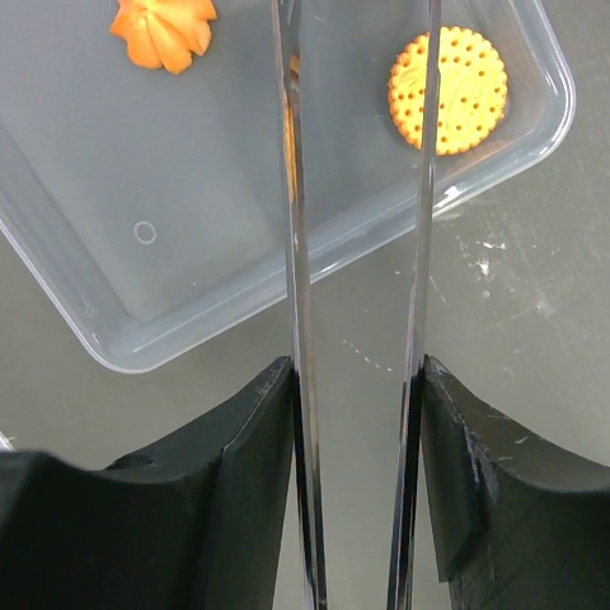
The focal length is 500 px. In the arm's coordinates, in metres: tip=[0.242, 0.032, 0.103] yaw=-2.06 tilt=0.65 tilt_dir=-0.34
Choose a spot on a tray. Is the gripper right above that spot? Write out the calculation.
Tray: at (131, 346)
Spot straight below the gripper: (380, 302)
Offset right in the image ≈ -0.123 m
Offset up in the image ≈ -0.022 m
Image right, in the arm's axes = (cos(yaw), sin(yaw)) = (cos(-2.06), sin(-2.06)) = (-0.470, -0.883)
Image up, in the arm's axes = (-sin(yaw), cos(yaw)) = (0.883, -0.470)
Move = offset right × image right + offset up × image up = -0.123 × (-0.470, -0.883) + (-0.022) × (0.883, -0.470) = (0.038, 0.119) m
New position = tip + move = (0.242, 0.032) + (0.038, 0.119) = (0.280, 0.151) m
Distance to move = √(0.038² + 0.119²) = 0.125 m
Lined up (within 0.02 m)? 0.125 ≥ 0.02, so no
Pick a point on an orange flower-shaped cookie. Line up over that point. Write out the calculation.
Orange flower-shaped cookie: at (164, 32)
Spot straight below the gripper: (380, 302)
Offset right in the image ≈ -0.085 m
Offset up in the image ≈ 0.115 m
Image right, in the arm's axes = (cos(yaw), sin(yaw)) = (cos(-2.06), sin(-2.06)) = (-0.470, -0.883)
Image up, in the arm's axes = (-sin(yaw), cos(yaw)) = (0.883, -0.470)
Move = offset right × image right + offset up × image up = -0.085 × (-0.470, -0.883) + 0.115 × (0.883, -0.470) = (0.141, 0.021) m
New position = tip + move = (0.242, 0.032) + (0.141, 0.021) = (0.383, 0.053) m
Distance to move = √(0.141² + 0.021²) = 0.143 m
Already lined up (within 0.02 m)? 0.143 ≥ 0.02, so no
